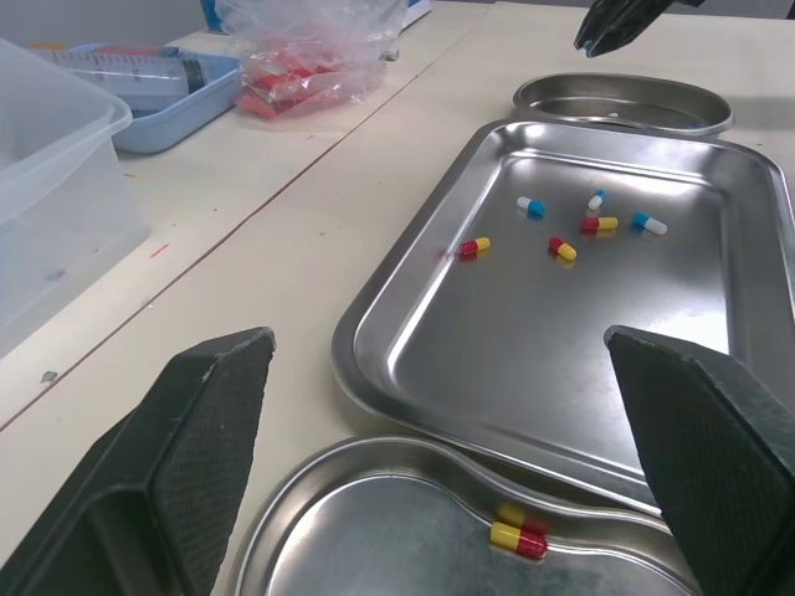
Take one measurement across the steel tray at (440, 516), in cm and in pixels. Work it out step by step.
Actual size ≈ 13.5 cm
Edges: (258, 516), (647, 516)
Size in pixels = 647 - 258 = 389 px
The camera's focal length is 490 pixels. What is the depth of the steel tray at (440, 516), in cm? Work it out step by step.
Distance = focal length × actual size / size in pixels = 490 × 13.5 / 389 = 17.0 cm
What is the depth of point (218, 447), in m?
0.07
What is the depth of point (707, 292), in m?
0.27
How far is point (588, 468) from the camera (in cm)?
17.7
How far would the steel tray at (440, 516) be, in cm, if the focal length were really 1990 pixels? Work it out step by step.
Distance = focal length × actual size / size in pixels = 1990 × 13.5 / 389 = 69.1 cm
